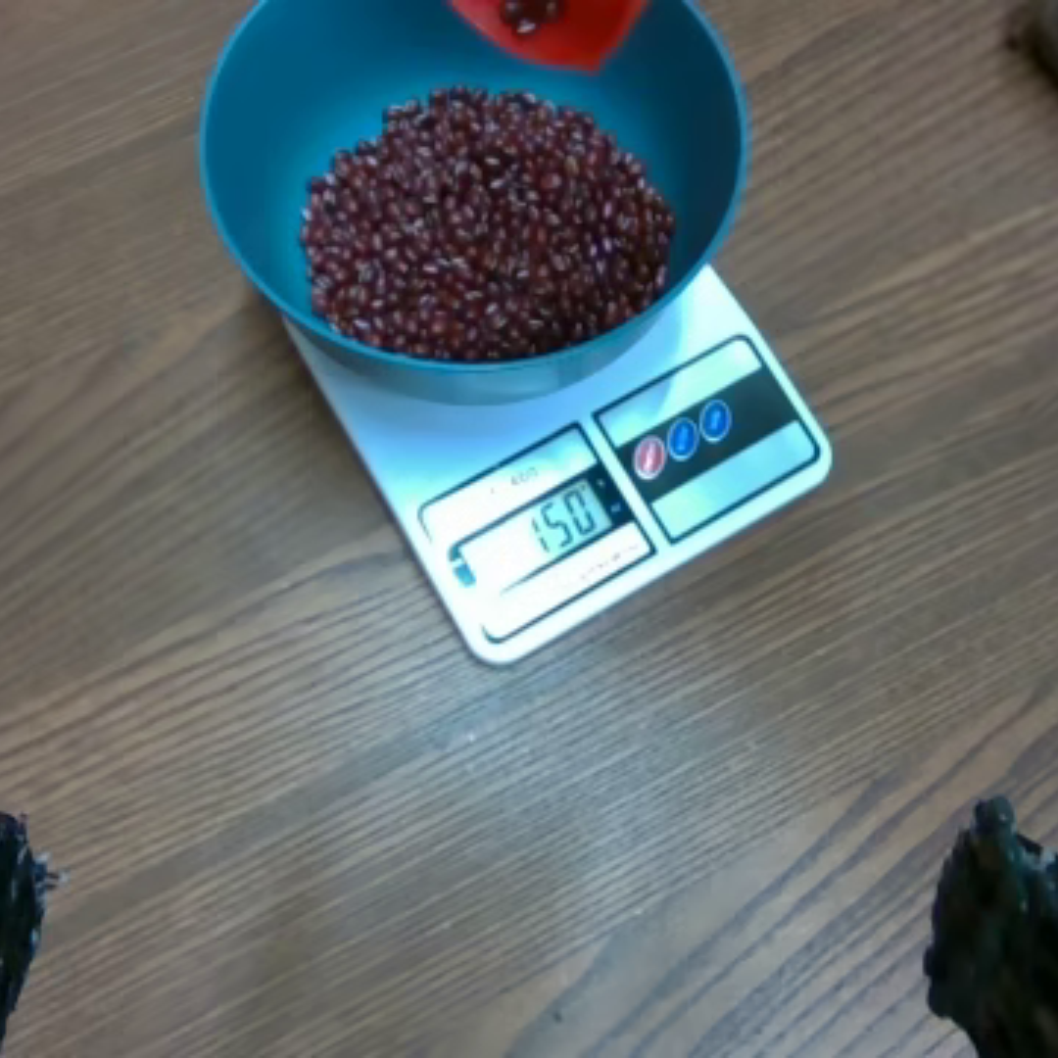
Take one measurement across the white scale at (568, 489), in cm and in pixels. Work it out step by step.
Real span: about 15.1 cm
Edge pixels: (390, 506), (736, 306)
Span in pixels = sqrt((736 - 390)^2 + (506 - 306)^2) = 400 px
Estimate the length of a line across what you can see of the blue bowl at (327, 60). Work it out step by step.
Real span: about 15.9 cm
Edge pixels: (210, 201), (736, 201)
Span in pixels = 736 - 210 = 526 px
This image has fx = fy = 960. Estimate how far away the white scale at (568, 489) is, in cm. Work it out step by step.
Distance = focal length * real span / span in pixels = 960 * 15.1 / 400 = 36.2 cm
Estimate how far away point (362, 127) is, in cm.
35.6
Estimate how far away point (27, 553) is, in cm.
35.6
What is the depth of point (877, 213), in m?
0.402
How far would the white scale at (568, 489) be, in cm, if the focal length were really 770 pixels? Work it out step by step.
Distance = focal length * real span / span in pixels = 770 * 15.1 / 400 = 29.1 cm
